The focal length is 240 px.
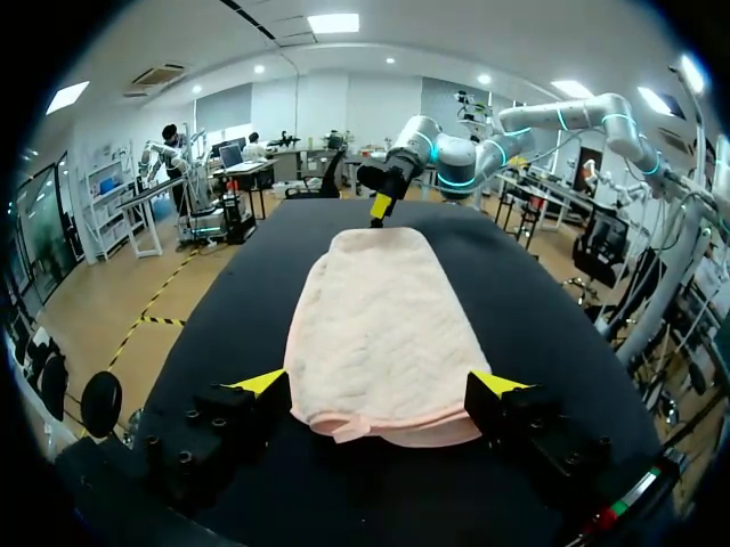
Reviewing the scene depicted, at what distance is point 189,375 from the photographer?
0.203m

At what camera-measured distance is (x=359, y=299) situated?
0.307 meters

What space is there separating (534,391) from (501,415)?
1.6 cm

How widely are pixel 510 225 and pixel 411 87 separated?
8.883 ft

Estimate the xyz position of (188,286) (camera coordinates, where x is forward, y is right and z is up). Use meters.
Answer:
(1.449, -1.419, -0.032)

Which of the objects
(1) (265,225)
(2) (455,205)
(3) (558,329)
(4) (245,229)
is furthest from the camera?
(4) (245,229)

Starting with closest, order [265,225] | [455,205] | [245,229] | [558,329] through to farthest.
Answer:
[558,329]
[265,225]
[455,205]
[245,229]

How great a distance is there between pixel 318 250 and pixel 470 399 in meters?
0.408

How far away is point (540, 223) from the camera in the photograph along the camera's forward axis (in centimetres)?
294.5

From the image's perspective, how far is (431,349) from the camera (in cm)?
24.4

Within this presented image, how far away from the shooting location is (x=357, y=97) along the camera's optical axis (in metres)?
3.026

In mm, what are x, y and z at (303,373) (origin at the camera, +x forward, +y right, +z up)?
(216, -68, -88)

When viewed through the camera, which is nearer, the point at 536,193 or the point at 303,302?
the point at 303,302

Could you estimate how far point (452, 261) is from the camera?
45.5 centimetres

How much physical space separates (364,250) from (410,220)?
27.2cm

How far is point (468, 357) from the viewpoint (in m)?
0.233

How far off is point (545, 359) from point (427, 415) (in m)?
0.206

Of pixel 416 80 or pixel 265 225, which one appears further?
pixel 416 80

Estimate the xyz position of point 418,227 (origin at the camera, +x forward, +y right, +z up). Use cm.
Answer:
(58.7, 10.8, 13.7)

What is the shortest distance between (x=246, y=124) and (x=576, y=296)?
5.287 metres

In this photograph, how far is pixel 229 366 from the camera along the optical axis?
0.741 feet

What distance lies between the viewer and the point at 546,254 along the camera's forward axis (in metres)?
2.379
